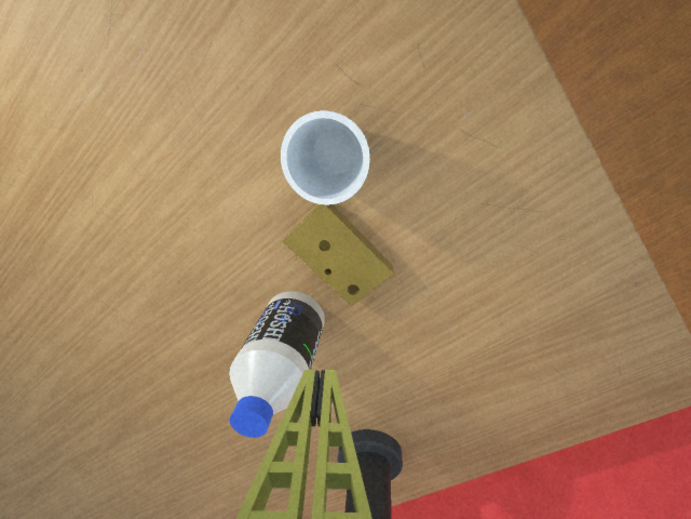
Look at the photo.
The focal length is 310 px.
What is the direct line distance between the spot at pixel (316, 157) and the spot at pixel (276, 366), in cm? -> 18 centimeters
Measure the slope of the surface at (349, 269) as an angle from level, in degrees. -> 0 deg
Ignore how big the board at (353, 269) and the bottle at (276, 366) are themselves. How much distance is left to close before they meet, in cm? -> 3 centimeters
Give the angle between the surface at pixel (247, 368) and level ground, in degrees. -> 52 deg
